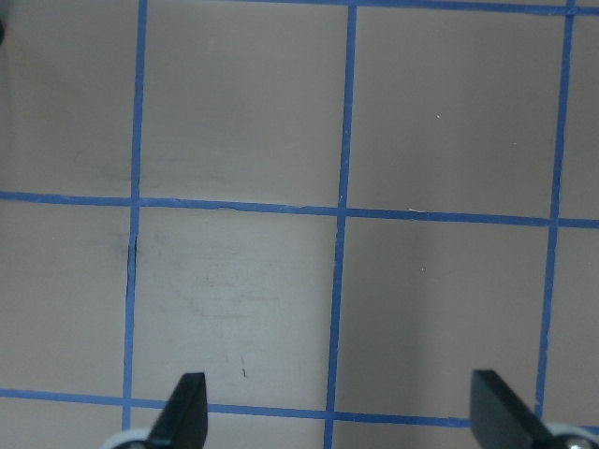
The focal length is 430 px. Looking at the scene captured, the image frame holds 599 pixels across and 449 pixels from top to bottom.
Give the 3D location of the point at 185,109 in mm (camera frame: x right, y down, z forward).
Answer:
(-136, -131, 500)

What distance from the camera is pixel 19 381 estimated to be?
51.6 centimetres

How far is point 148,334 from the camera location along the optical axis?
20.08 inches

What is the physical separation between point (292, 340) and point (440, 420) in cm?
19.7

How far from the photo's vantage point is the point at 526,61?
1.601 feet

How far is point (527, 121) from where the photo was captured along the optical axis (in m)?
0.490

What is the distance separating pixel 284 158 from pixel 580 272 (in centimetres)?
36.4

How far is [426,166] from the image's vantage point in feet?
1.624

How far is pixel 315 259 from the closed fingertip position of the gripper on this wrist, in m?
0.342

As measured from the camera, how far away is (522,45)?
19.19 inches

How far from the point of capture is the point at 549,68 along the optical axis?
19.19 inches

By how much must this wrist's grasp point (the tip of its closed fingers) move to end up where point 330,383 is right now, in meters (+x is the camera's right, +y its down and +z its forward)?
(0.020, 0.128, 0.346)

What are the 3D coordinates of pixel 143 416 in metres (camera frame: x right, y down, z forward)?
(-0.190, 0.230, 0.514)

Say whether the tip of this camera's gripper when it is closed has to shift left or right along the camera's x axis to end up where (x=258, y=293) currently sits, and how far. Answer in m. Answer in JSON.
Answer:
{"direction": "left", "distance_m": 0.064}

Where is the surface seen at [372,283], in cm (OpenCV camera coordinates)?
(7.9, 7.0, 50.1)

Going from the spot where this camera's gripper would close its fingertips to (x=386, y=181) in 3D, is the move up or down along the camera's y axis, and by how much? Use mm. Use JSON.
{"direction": "up", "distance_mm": 106}

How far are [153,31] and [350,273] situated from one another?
1.180 ft

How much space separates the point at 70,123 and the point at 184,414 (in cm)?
48.2

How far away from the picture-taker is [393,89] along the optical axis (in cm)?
49.3

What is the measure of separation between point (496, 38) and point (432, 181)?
0.176 m

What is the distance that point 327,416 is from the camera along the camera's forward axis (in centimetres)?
50.8

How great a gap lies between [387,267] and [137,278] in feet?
0.958
